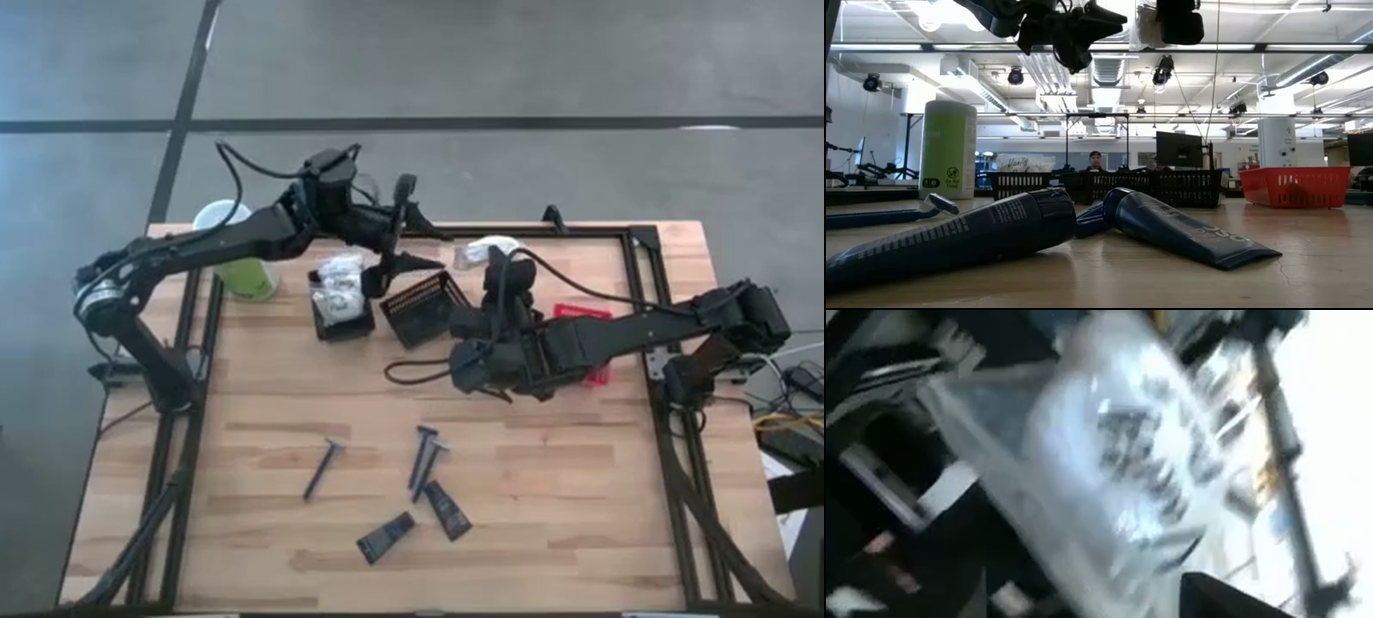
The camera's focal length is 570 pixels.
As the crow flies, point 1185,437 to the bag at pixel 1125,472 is 1.9cm.
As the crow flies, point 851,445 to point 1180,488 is 12.9cm.
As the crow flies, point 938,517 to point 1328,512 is 306.3cm.
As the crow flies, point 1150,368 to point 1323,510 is 304.0cm.
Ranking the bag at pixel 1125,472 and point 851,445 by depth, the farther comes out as point 851,445.
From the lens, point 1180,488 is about 13.7cm away.
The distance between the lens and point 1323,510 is 296.1cm.
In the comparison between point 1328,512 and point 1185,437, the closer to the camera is point 1185,437.
